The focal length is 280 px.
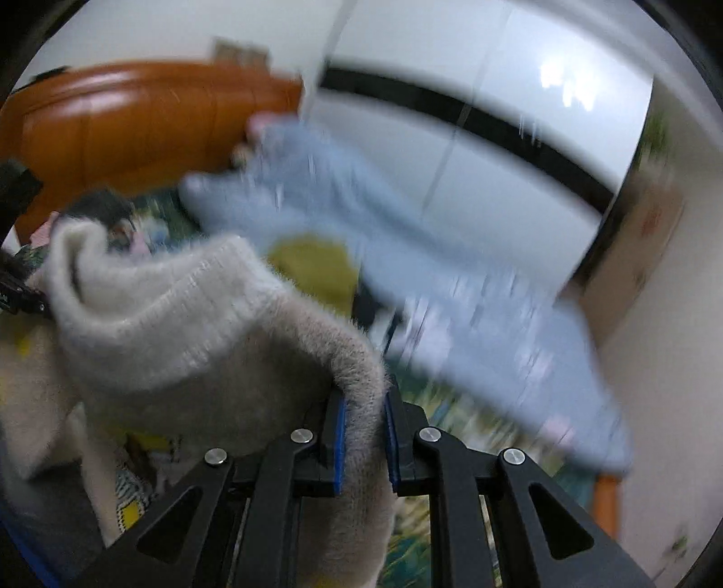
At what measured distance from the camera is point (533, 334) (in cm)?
82.7

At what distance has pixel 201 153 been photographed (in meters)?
1.022

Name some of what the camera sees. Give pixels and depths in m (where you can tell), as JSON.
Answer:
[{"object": "pale blue quilt", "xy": [474, 289], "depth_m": 0.938}, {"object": "white wardrobe", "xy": [519, 135], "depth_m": 1.114}, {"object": "orange wooden headboard", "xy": [135, 122]}, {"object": "beige sweater", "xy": [149, 325]}]

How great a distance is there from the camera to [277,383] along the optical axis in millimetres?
117

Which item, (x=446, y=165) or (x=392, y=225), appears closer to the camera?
(x=392, y=225)

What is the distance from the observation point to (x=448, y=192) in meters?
1.441

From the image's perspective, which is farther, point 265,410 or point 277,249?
point 277,249

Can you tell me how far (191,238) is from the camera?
770 millimetres

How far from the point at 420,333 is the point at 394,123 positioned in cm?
141.2

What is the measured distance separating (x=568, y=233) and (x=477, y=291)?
873mm

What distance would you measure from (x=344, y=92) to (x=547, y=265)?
1696 mm

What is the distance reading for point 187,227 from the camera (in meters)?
0.801

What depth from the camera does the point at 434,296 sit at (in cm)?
81.4

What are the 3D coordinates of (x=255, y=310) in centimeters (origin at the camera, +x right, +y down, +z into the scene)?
(-4.6, 0.0, 11.4)

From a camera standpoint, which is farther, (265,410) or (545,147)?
(545,147)

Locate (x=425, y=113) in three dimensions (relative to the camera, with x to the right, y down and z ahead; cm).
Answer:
(38.2, -115.9, 129.6)

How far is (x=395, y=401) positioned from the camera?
94 millimetres

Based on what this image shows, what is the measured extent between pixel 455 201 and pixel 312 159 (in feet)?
2.842
